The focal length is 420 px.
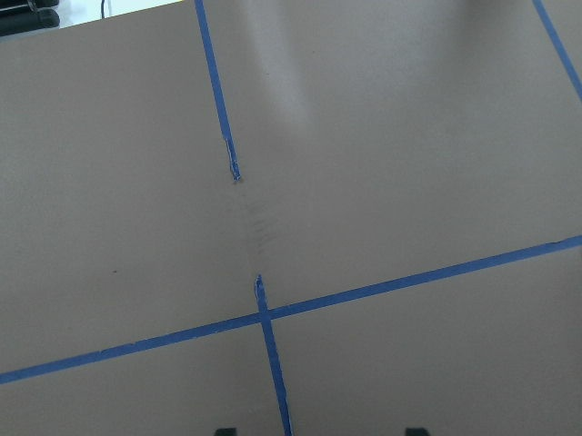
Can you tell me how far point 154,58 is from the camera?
0.513 metres

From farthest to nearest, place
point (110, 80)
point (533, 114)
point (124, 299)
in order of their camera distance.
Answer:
1. point (110, 80)
2. point (533, 114)
3. point (124, 299)

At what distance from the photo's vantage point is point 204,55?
1.677 ft

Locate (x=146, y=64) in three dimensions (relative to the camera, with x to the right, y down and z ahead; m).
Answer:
(-0.175, -0.190, 0.512)

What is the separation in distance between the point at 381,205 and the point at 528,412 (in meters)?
0.237

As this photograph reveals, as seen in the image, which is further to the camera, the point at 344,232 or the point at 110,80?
the point at 110,80

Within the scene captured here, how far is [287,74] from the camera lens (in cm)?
49.8

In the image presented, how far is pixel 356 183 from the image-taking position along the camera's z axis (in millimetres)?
457

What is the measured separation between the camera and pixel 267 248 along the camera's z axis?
443mm

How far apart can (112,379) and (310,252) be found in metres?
0.233

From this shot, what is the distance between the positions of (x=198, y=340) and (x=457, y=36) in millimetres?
451

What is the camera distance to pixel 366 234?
17.38 inches

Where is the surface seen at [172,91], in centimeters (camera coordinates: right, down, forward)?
(-14.1, -15.3, 50.0)

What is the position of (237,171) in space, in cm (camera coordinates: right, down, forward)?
(-5.9, -5.5, 46.8)

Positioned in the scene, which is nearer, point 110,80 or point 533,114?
point 533,114

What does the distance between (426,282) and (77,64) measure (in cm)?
48.0

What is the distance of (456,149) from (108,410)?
0.445m

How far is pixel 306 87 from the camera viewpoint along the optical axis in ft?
1.614

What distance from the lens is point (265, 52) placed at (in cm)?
50.8

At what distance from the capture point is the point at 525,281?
1.376 ft

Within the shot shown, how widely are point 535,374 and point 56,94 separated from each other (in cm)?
60.0

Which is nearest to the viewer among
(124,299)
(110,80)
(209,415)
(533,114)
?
(209,415)

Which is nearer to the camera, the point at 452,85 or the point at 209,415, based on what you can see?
the point at 209,415
